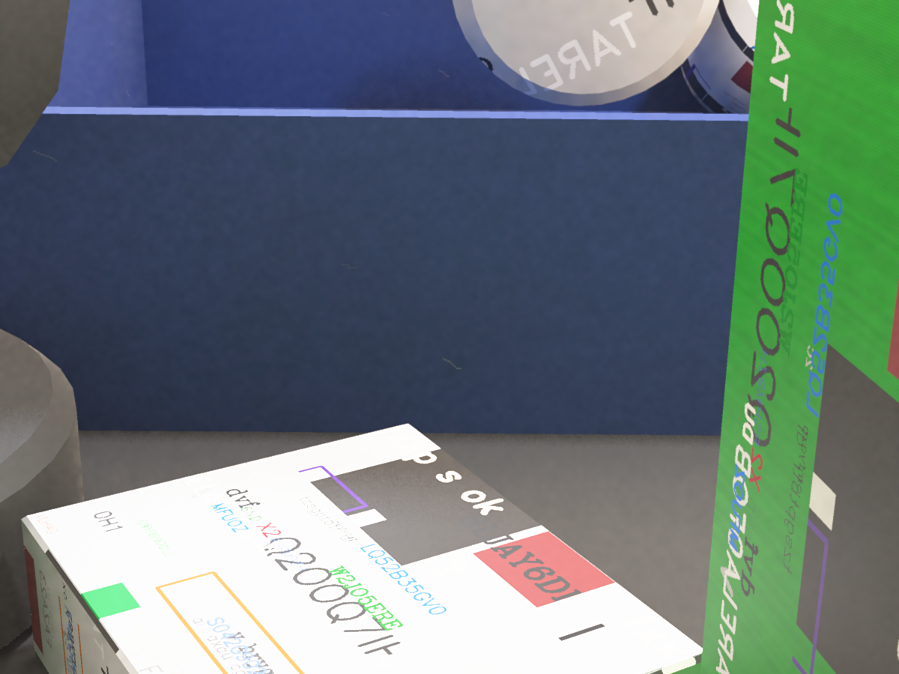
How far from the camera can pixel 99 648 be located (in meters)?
0.240

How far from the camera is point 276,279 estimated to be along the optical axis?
352 mm

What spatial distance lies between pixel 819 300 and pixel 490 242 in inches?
7.03

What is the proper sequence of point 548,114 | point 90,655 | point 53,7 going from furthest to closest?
1. point 548,114
2. point 53,7
3. point 90,655

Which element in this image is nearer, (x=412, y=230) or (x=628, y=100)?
(x=412, y=230)

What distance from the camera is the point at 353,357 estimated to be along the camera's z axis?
0.359m

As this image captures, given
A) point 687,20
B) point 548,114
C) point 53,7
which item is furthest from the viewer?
point 687,20

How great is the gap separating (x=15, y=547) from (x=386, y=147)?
119 mm

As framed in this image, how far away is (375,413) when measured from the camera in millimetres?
364

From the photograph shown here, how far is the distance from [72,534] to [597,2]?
0.280 meters

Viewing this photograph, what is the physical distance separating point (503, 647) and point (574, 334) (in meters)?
0.133

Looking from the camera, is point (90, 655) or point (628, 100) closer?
point (90, 655)

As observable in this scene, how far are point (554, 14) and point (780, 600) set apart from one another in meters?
0.323

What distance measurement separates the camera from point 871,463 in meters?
0.165

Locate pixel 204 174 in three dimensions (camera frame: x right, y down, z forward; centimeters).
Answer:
(-5.3, -3.5, 34.2)

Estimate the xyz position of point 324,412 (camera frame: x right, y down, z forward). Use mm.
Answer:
(-29, 17, 364)

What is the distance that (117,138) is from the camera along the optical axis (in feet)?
1.112

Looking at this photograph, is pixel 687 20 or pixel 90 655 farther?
pixel 687 20

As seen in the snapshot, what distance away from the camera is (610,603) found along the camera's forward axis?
24.6cm

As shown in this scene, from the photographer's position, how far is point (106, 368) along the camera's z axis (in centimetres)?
35.9

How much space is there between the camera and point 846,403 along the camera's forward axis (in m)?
0.169

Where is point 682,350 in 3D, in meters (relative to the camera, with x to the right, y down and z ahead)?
(0.053, 0.003, 0.359)

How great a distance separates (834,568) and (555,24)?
335mm
